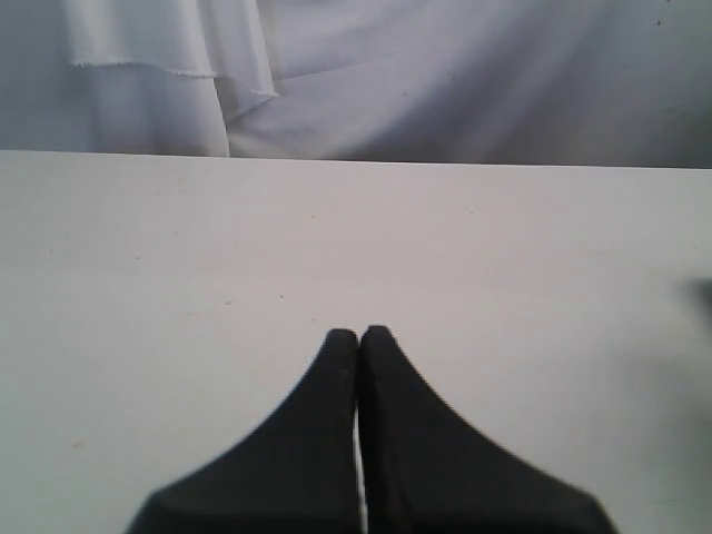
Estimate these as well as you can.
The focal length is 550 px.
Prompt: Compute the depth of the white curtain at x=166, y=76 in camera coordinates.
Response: Around 824 mm.

